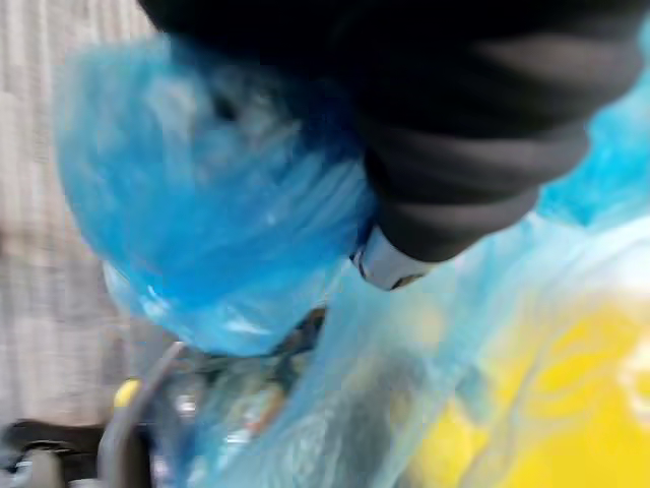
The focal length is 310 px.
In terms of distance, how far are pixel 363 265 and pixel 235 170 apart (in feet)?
0.162

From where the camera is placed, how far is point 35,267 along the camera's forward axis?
0.430m

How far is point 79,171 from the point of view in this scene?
73 millimetres

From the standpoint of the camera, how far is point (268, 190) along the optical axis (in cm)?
7.2

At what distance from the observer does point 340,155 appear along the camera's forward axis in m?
0.071

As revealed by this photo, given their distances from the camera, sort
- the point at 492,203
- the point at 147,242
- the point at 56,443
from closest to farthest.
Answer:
1. the point at 492,203
2. the point at 147,242
3. the point at 56,443

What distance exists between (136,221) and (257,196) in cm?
3.4

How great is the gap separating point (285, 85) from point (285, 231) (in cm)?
3.3

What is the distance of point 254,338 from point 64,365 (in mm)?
507

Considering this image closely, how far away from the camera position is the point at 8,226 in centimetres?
41.6

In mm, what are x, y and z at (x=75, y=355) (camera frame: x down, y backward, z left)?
(150, -447, 380)

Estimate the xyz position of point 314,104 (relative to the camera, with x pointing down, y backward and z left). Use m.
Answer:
(-0.030, -0.063, 0.004)

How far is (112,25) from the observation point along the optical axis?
51.3cm

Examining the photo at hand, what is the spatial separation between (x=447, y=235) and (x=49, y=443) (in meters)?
0.600

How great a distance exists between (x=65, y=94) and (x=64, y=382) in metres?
0.539

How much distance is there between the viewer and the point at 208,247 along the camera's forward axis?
83 millimetres

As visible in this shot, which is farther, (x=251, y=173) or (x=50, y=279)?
(x=50, y=279)

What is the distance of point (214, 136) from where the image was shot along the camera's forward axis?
6.6 cm

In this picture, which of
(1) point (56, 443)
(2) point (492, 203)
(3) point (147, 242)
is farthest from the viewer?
(1) point (56, 443)

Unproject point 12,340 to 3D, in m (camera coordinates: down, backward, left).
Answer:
(0.118, -0.407, 0.434)

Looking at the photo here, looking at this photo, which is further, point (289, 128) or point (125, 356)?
point (125, 356)

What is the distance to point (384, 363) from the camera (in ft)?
0.638

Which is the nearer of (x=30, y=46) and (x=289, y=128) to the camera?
(x=289, y=128)
